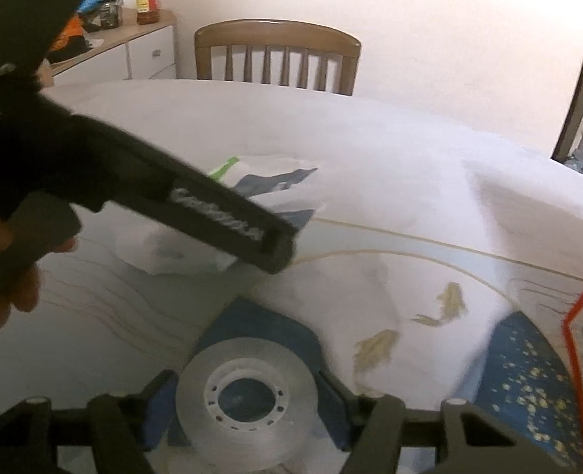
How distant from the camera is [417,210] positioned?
0.288m

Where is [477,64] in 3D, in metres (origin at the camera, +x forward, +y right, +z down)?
(0.909, 0.539, -0.509)

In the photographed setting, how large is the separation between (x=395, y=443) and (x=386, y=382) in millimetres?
109

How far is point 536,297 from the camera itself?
22.9cm

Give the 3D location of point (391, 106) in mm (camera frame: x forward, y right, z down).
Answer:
(470, 134, -175)

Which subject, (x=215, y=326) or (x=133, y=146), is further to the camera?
(x=215, y=326)

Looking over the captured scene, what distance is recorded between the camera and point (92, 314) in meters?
0.182

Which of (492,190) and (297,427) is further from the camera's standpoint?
(492,190)

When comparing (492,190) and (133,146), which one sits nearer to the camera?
(133,146)

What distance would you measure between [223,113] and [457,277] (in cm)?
29.3

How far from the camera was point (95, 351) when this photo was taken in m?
0.164

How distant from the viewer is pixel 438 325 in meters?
0.201

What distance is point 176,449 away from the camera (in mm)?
124

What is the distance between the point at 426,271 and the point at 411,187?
0.340 feet

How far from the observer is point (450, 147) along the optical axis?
39.8cm

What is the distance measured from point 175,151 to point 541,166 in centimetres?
45.3

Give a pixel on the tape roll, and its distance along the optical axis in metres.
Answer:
(244, 408), 0.127 metres

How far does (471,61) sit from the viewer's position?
90.9 cm
